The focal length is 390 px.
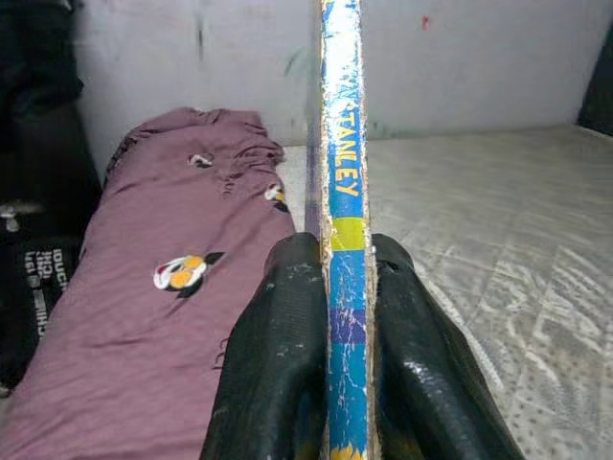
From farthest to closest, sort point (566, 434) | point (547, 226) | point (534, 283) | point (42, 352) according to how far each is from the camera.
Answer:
point (547, 226) > point (534, 283) > point (42, 352) > point (566, 434)

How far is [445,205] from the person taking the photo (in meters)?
0.963

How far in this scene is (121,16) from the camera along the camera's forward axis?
107.2 cm

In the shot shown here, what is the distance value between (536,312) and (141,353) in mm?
629

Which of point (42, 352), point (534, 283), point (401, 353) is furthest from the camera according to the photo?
point (534, 283)

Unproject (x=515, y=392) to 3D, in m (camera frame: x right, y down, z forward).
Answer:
(0.276, 0.219, 0.518)

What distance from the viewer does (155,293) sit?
2.207 feet

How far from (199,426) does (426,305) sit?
475 millimetres

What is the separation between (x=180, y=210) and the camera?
892 millimetres

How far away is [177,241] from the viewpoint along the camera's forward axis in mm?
800

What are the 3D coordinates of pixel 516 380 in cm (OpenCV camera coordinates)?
(28.6, 20.9, 53.3)

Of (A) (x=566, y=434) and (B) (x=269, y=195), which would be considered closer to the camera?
(A) (x=566, y=434)

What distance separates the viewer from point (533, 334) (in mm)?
602

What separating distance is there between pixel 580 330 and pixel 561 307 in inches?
2.07

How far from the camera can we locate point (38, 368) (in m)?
0.558

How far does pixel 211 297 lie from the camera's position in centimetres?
65.8

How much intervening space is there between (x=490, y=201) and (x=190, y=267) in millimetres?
739

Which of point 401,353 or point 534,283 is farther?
point 534,283

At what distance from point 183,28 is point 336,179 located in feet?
4.097

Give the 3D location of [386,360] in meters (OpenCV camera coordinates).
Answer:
(0.012, 0.020, 0.060)

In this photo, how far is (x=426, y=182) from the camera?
1.082 meters

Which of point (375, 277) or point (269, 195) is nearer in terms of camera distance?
point (375, 277)

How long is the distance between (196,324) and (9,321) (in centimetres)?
67.1
